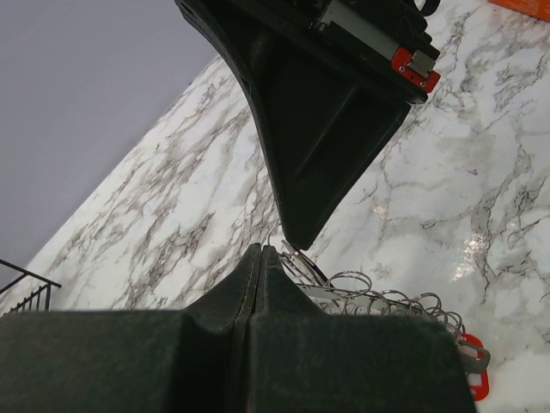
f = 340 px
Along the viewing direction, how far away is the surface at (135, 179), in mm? 597
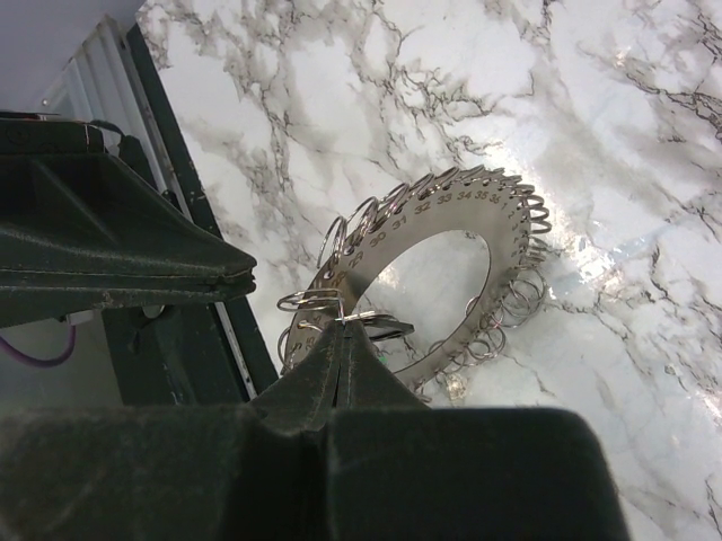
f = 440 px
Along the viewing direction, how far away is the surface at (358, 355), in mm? 109
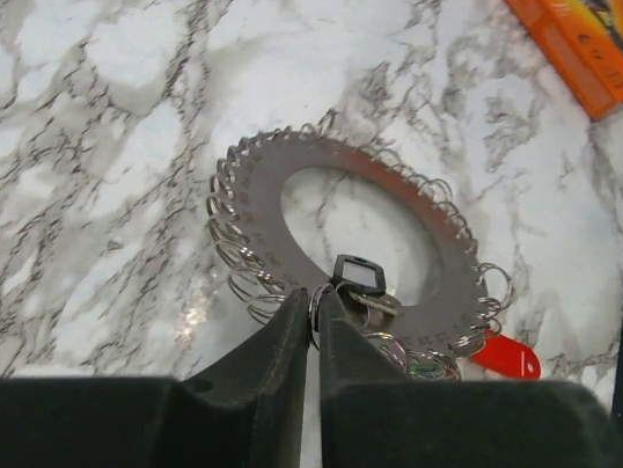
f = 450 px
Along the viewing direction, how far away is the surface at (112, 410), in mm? 33
